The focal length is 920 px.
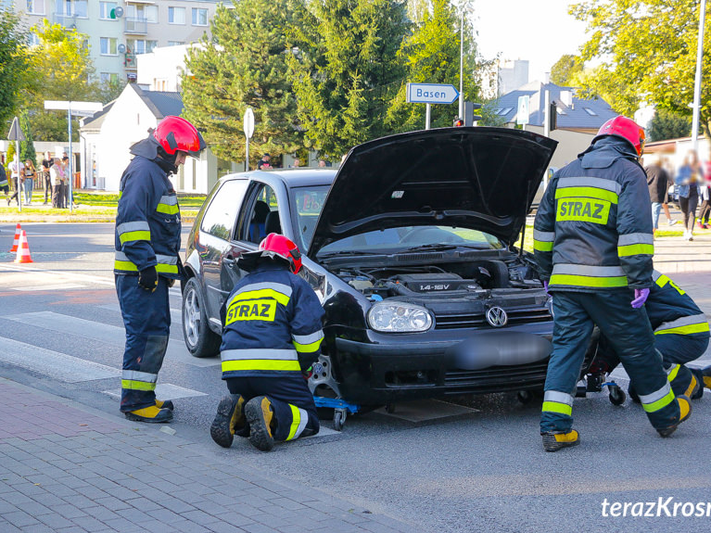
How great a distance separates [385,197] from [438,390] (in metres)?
1.61

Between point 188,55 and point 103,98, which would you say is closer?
point 188,55

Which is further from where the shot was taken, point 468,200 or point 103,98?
point 103,98

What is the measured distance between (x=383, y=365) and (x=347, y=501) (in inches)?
53.5

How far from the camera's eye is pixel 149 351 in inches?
244

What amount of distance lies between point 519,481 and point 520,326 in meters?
1.41

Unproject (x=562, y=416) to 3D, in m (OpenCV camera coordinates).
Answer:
(1.22, 0.89, 5.38)

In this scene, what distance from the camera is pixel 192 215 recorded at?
30.6 metres

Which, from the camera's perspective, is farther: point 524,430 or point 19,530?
point 524,430

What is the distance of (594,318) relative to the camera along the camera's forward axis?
538cm

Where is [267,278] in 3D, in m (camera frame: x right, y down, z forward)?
(-0.54, 0.07, 5.62)

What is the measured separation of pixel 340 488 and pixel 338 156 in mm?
36148

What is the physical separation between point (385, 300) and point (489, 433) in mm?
1079

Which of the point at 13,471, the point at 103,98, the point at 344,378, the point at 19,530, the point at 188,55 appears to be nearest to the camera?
the point at 19,530

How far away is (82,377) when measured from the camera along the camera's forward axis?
756 cm

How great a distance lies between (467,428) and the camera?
5962 millimetres

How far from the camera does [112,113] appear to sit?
203ft

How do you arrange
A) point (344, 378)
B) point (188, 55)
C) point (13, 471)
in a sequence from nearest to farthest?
point (13, 471) → point (344, 378) → point (188, 55)

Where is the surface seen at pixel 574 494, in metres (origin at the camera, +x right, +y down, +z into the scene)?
(1.10, 1.15, 4.59)

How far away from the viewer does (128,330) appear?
623cm

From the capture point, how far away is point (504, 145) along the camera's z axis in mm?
6613

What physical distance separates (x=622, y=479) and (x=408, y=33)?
36.2m

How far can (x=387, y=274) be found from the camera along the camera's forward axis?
6.66m
